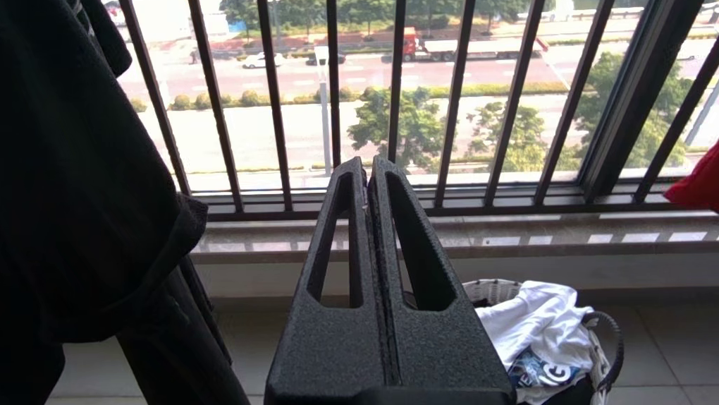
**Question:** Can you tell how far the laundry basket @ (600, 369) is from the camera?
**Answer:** approximately 901 millimetres

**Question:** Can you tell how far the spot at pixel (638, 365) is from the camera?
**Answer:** approximately 1263 millimetres

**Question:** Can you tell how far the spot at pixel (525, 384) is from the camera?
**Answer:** approximately 879 millimetres

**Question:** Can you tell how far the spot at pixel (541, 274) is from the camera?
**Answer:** approximately 1286 millimetres

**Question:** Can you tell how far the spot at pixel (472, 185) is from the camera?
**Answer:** approximately 1250 millimetres

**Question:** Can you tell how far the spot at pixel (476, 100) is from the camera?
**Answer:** approximately 1073 millimetres

